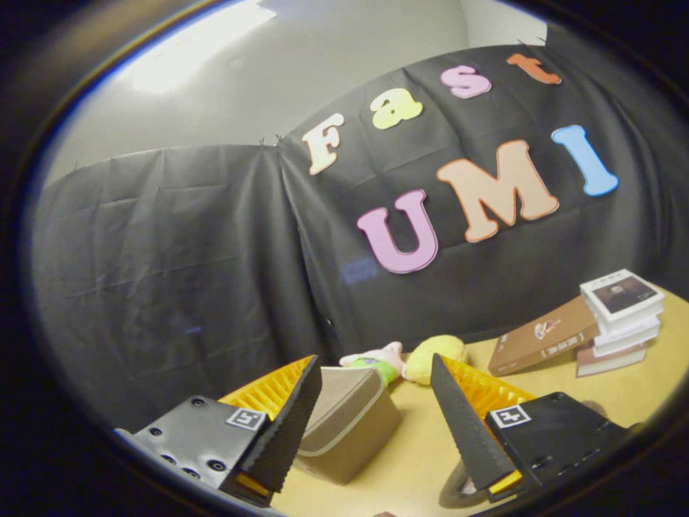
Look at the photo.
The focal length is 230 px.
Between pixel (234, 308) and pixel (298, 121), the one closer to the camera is pixel (234, 308).
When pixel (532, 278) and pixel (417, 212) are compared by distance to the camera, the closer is pixel (532, 278).
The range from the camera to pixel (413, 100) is 30.5 inches.
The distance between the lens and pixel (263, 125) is 55.3 inches.
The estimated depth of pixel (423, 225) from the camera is 32.3 inches.
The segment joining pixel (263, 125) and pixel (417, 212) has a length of 55.9 inches.
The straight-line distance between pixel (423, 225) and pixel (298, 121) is 46.0 inches.
